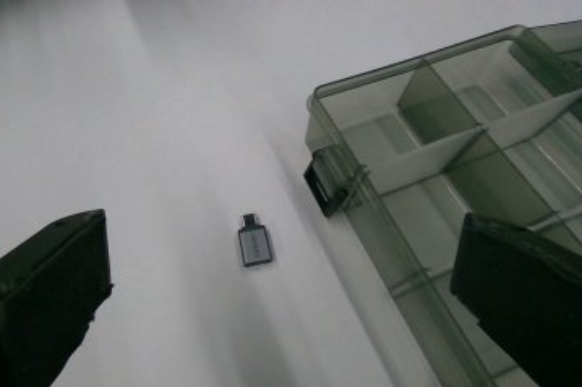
Query: Edge to edge, how wide is the small grey adapter plug at (255, 245)? A rough figure will do.
Result: 15 mm
Query: Sanity check: how long is the small grey adapter plug at (255, 245) really? A rough figure will do.
Result: 26 mm
